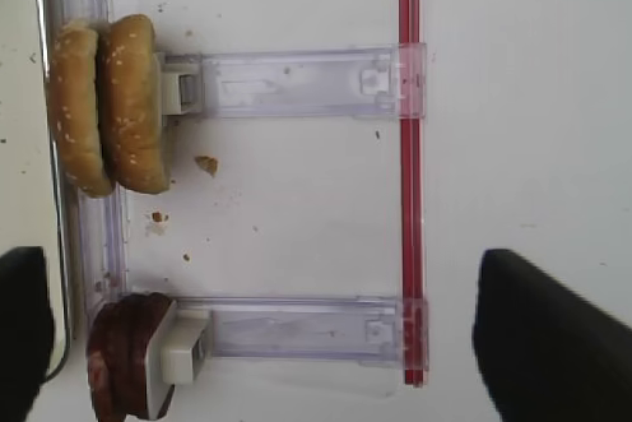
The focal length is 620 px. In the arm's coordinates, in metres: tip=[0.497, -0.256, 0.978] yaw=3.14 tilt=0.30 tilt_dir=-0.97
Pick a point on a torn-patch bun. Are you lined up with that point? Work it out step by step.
Torn-patch bun: pixel (73, 61)
Going straight down, the gripper lands at: (330, 134)
Error right in the image ~ -0.097 m
Error up in the image ~ 0.040 m
Image right, in the arm's axes = (cos(yaw), sin(yaw)) = (cos(3.14), sin(3.14)) = (-1.000, 0.002)
Image up, in the arm's axes = (-sin(yaw), cos(yaw)) = (-0.002, -1.000)
Move = error right * image right + error up * image up = -0.097 * (-1.000, 0.002) + 0.040 * (-0.002, -1.000) = (0.097, -0.040) m
New position = tip + move = (0.497, -0.256) + (0.097, -0.040) = (0.594, -0.296) m
Distance to move = sqrt(0.097**2 + (-0.040)**2) = 0.105 m
Lined up (within 0.02 m)? 0.105 >= 0.02, so no
